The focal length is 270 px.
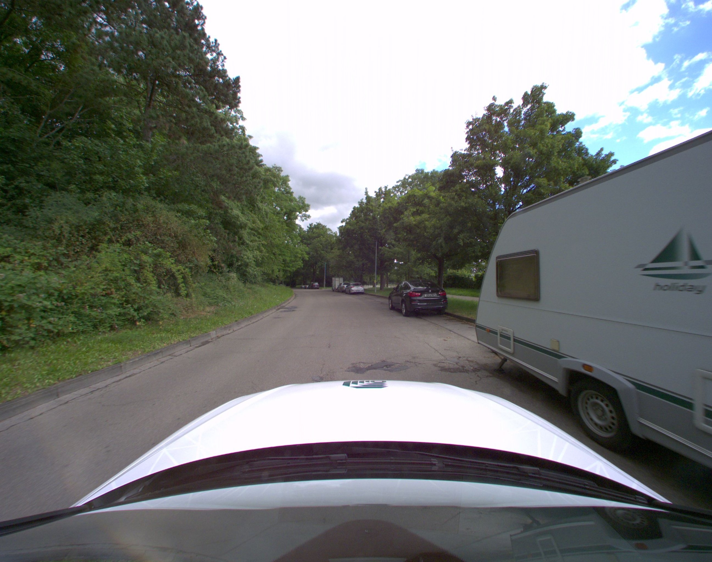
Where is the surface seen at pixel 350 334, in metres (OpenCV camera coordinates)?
(-0.30, 1.61, 7.90)

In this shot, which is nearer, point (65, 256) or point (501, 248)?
point (501, 248)

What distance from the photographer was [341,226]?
3598 centimetres

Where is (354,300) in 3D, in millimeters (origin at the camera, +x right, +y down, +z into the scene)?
(-550, 1767, 22109)

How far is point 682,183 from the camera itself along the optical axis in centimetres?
180

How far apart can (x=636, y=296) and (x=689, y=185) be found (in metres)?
0.82

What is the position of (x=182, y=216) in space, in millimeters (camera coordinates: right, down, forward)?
(-5960, -2081, 8878)

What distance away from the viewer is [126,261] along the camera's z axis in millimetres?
6975

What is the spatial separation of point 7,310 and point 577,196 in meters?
7.96

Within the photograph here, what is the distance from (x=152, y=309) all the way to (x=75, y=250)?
234 centimetres

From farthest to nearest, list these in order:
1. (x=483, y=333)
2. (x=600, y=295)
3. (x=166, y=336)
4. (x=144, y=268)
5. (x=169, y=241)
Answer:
(x=169, y=241) → (x=144, y=268) → (x=166, y=336) → (x=483, y=333) → (x=600, y=295)

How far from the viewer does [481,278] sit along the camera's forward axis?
459 centimetres

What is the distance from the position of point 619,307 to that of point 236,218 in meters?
17.0

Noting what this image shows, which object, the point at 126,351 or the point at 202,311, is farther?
the point at 202,311

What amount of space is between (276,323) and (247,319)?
1.43m

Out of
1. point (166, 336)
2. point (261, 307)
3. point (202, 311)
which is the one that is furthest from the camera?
point (261, 307)

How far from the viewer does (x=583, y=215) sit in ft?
8.44

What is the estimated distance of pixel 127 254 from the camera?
7114 millimetres

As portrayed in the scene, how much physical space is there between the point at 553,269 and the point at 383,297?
22.1 metres

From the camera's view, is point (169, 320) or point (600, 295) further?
point (169, 320)

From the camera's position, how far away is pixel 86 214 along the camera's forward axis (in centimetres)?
695

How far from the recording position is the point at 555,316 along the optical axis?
116 inches

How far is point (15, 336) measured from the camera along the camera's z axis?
4.37 m
